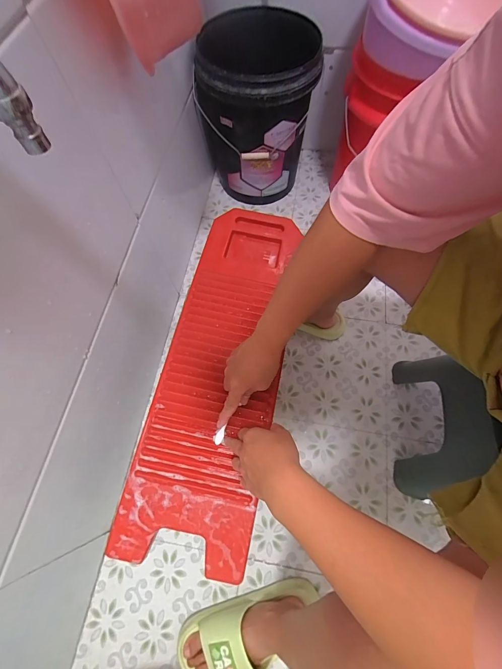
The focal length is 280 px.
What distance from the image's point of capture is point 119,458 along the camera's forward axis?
0.708 m

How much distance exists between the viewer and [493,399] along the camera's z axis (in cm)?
35.3

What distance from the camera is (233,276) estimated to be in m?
0.557

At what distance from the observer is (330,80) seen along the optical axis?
889 millimetres

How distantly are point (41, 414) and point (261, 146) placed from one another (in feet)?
2.677

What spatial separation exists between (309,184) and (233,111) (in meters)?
0.401

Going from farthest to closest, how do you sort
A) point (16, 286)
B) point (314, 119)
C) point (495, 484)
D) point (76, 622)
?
point (314, 119) > point (76, 622) > point (16, 286) > point (495, 484)

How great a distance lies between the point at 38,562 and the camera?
0.559 m

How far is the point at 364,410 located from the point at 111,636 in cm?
71.6

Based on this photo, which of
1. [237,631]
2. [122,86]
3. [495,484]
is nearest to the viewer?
[495,484]

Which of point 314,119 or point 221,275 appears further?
point 314,119

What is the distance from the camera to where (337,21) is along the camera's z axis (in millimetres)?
731

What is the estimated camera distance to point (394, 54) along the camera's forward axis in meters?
0.563

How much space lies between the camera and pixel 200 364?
0.484 metres

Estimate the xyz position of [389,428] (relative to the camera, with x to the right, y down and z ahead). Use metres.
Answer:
(0.344, 0.233, 0.705)

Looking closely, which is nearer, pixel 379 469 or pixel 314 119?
pixel 379 469

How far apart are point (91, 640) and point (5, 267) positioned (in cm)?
72.5

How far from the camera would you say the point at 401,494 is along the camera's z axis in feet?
2.127

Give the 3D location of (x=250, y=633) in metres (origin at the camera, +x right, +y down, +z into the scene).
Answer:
(-0.001, 0.531, 0.504)

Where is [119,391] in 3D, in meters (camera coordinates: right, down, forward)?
(-0.333, 0.145, 0.720)

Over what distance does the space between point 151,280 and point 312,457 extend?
1.992ft

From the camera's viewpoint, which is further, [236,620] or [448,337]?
[236,620]

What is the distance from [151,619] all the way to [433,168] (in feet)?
2.825
